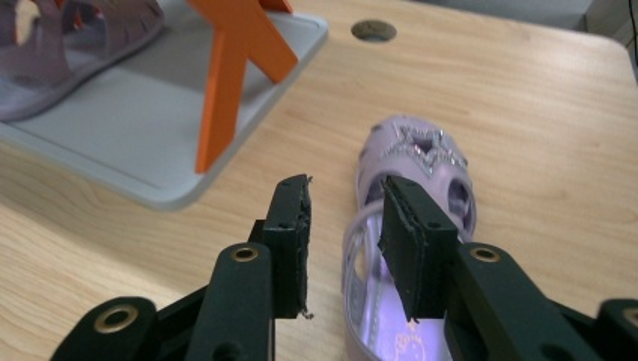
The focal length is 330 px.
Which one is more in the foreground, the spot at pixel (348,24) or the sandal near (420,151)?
the sandal near (420,151)
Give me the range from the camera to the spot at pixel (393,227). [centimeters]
around 9.0 cm
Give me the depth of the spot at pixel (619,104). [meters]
around 0.277 m
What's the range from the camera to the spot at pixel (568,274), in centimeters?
around 18.7 cm
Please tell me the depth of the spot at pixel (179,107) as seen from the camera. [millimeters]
around 263 mm
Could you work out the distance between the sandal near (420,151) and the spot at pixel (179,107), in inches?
around 7.5 in
